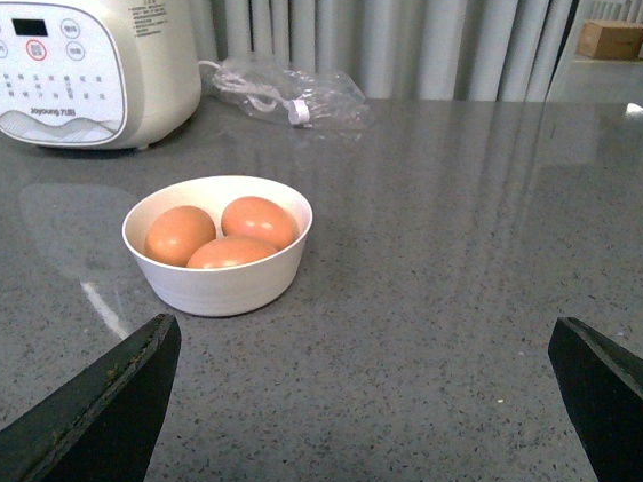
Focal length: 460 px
**So how far away from us is the egg at (248, 215) in this picture? A rough figure will do. Answer in a sentence.**
The depth is 0.31 metres.

**How wide is the bowl at (231, 290) where the fingers would close on it? A rough figure will do. Tell me briefly.**
0.11 metres wide.

**Say which is nearer to the lens: the white appliance at (79, 40) or the bowl at (231, 290). Answer in a sentence.**
The bowl is nearer.

